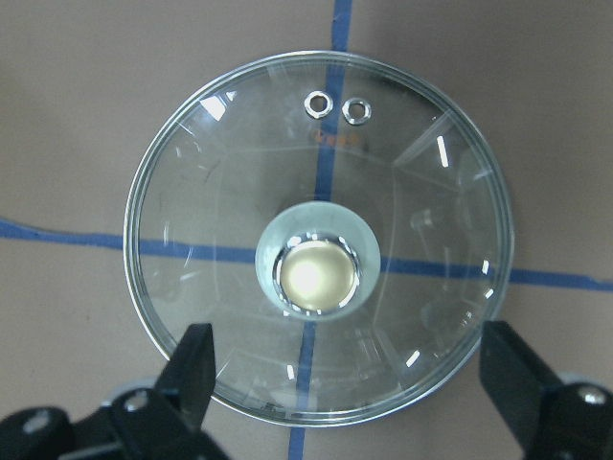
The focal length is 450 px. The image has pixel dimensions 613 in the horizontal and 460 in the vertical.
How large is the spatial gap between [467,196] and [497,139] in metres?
0.038

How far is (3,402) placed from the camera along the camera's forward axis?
0.999ft

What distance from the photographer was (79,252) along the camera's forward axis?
0.285 meters

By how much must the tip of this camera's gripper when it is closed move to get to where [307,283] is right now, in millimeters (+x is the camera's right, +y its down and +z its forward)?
(-15, -12, 61)

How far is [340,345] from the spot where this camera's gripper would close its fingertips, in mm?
143

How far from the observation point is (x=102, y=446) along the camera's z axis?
0.095 m

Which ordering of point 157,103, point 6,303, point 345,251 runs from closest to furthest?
point 345,251, point 157,103, point 6,303

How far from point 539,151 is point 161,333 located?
265 mm

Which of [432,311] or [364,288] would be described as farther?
[432,311]

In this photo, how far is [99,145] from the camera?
272mm

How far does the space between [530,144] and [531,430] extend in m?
0.206

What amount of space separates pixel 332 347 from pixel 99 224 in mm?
169

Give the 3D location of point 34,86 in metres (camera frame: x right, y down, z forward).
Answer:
(-0.167, -0.084, 0.265)

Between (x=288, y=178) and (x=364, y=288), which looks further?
(x=288, y=178)

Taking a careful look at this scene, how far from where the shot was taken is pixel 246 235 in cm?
28.2

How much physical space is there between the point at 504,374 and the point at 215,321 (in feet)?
0.672

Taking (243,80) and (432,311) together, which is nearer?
(243,80)

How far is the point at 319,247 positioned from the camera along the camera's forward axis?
0.217m

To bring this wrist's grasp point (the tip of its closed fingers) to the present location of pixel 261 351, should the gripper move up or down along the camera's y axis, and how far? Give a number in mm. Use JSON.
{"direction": "down", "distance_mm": 43}

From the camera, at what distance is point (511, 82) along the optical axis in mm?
264

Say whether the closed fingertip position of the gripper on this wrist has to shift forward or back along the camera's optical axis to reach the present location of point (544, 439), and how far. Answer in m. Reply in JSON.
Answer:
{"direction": "back", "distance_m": 0.078}

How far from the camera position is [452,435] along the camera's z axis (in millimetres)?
309

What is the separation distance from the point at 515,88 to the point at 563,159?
0.053 metres

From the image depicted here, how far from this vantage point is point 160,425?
0.092 metres

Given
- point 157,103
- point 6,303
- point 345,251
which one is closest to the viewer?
point 345,251

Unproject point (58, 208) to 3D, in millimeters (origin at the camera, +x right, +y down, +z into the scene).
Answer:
(-160, -13, 279)

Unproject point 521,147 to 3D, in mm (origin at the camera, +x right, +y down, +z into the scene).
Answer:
(126, -49, 272)
